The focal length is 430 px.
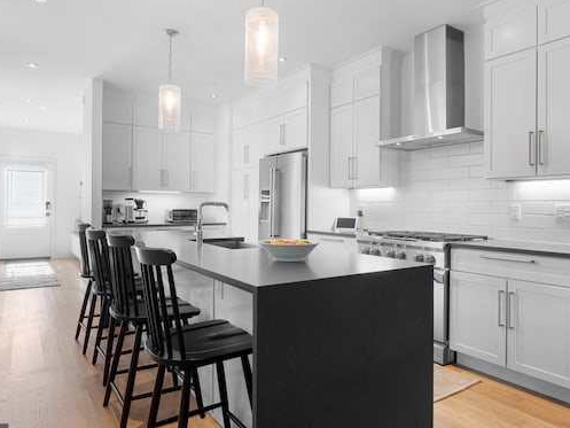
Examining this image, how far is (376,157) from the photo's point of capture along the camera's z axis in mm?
4372

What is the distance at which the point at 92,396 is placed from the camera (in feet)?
8.92

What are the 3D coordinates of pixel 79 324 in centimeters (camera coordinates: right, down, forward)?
(-178, 95, 382)

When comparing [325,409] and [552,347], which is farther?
[552,347]

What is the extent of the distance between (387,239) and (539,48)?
180 centimetres

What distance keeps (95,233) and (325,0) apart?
95.4 inches

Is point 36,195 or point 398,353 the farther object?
point 36,195

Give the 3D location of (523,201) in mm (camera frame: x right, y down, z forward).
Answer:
(1932, -103, 3452)

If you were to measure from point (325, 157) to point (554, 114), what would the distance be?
247cm

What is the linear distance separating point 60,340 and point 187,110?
3.99m

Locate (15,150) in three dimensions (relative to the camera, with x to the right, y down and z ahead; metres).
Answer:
(-5.61, -1.32, 9.14)

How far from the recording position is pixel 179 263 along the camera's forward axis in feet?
6.78

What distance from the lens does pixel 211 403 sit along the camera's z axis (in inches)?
95.2

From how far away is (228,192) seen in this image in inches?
265

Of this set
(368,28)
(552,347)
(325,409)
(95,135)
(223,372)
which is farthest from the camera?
(95,135)

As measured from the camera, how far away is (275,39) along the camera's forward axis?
239 centimetres

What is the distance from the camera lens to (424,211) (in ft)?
14.0

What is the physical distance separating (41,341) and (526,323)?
3802 millimetres

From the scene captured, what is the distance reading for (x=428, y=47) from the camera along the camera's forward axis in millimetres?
3895

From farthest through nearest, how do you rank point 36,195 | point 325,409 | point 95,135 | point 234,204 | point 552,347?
1. point 36,195
2. point 234,204
3. point 95,135
4. point 552,347
5. point 325,409

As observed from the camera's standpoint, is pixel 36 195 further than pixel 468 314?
Yes

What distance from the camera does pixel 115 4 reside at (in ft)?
11.4

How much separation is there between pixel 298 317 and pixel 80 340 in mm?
3051
